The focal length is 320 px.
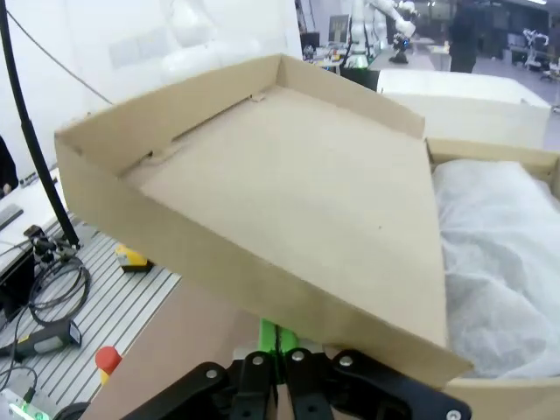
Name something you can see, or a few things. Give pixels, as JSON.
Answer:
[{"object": "lid", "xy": [289, 201]}]

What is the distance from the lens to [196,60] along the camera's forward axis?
0.644 meters

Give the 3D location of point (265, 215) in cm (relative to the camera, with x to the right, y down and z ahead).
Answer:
(-0.7, -0.2, 17.3)

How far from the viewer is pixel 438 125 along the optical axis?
505 mm

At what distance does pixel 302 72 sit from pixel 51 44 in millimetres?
2193

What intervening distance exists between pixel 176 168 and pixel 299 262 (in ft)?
0.299

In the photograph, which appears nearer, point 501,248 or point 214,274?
point 214,274

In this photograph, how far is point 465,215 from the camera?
0.922ft

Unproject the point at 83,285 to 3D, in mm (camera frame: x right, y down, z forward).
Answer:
(-453, 156, 631)

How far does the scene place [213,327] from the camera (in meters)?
0.339

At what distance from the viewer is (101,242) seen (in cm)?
78.0

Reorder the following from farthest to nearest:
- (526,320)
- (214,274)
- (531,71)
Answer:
1. (531,71)
2. (526,320)
3. (214,274)

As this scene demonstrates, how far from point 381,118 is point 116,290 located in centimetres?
60.6

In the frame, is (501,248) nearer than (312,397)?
No

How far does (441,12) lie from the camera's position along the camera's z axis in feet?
12.092

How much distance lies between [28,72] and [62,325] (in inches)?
76.19

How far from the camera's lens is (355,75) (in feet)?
8.814

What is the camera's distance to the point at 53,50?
1.560 metres
